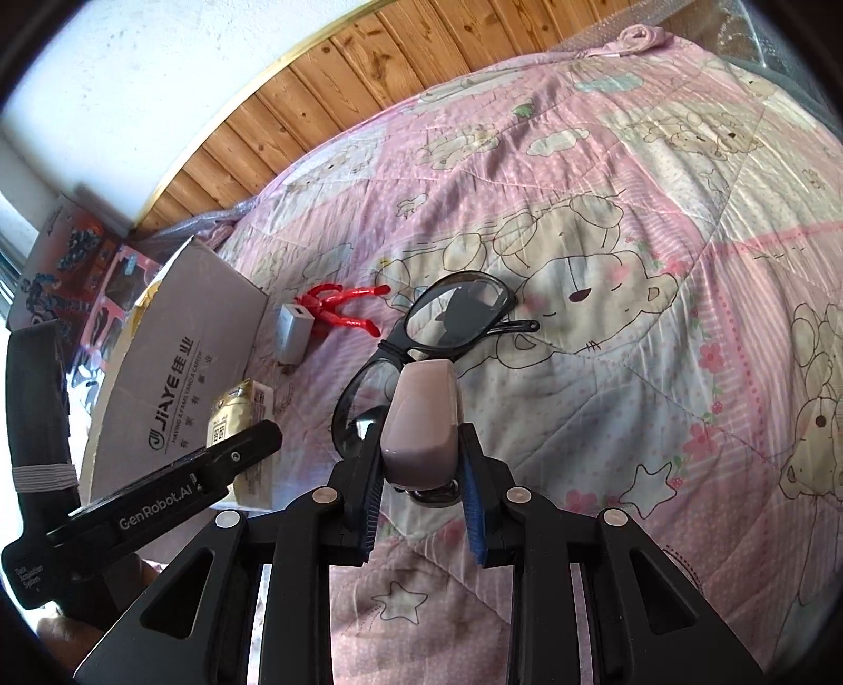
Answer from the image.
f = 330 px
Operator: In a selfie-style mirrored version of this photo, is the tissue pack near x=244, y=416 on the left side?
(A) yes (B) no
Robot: (B) no
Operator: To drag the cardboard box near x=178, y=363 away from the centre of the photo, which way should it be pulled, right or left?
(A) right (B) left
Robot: (B) left
